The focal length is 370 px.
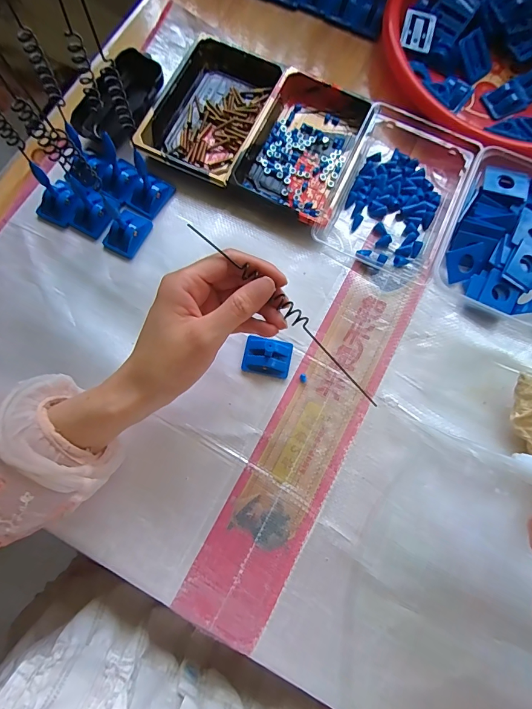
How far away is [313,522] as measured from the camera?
1.042 feet

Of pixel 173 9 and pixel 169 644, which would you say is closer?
pixel 169 644

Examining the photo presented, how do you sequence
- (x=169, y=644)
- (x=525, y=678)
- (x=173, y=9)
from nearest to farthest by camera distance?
(x=525, y=678) → (x=169, y=644) → (x=173, y=9)

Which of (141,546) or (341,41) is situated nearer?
(141,546)

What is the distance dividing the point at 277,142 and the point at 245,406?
28.6cm

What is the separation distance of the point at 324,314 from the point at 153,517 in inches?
9.46

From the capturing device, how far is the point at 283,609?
0.303 metres

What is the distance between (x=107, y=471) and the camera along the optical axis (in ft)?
0.955

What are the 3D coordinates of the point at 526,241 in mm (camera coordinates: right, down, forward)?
(255, -111, 362)

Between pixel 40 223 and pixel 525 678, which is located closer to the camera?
pixel 525 678

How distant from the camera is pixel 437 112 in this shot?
1.302 ft

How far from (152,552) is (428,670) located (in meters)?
0.244

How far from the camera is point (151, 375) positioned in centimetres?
24.7

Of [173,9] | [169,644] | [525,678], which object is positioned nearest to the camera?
[525,678]

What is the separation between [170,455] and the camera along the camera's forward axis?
1.062 feet

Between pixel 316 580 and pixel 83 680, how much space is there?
184 millimetres

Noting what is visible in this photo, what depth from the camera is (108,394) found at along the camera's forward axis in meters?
0.254

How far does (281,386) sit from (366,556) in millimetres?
162

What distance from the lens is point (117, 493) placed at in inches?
12.24

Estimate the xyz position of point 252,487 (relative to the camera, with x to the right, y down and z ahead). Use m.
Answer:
(-0.012, 0.116, 0.324)

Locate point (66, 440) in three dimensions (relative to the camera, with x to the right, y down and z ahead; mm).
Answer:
(-140, 60, 259)

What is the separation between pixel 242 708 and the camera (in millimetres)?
325

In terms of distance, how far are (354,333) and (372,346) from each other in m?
0.021
